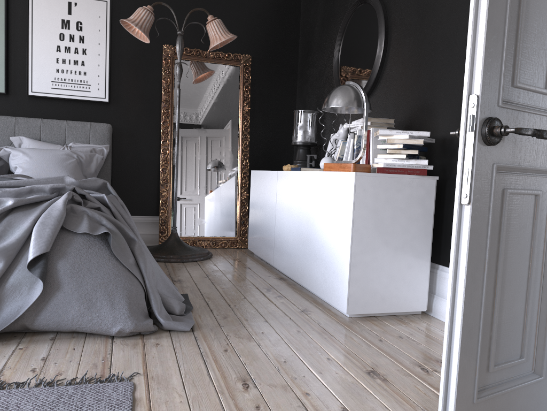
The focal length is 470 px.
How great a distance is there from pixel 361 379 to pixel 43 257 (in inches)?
63.4

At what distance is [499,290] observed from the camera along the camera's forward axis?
1.42 meters

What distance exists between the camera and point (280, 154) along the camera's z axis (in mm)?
5649

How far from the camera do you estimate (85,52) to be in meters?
4.88

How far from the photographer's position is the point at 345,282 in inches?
111

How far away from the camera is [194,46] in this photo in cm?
524

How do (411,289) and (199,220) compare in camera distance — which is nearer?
(411,289)

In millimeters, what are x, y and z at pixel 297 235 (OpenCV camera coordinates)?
(182, 155, 3631)

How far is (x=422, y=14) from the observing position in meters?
3.25

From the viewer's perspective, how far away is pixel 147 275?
2599 mm

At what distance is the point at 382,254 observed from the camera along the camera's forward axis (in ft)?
9.31

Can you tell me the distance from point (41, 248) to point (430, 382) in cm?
190

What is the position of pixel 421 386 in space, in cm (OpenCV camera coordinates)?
(62, 71, 197)

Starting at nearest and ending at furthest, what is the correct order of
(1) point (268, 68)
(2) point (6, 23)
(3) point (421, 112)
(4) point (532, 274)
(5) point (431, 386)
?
(4) point (532, 274) → (5) point (431, 386) → (3) point (421, 112) → (2) point (6, 23) → (1) point (268, 68)

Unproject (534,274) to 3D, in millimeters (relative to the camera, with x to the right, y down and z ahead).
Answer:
(839, 192, 1519)

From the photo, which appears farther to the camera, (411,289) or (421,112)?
(421,112)

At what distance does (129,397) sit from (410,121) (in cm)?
258

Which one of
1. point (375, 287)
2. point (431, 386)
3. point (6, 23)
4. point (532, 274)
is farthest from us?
point (6, 23)

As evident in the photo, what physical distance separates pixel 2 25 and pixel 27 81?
0.56 m

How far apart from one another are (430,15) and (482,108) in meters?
2.20

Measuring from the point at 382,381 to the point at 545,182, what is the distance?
1.02 meters

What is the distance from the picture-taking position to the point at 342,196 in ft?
9.49

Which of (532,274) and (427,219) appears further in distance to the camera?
(427,219)
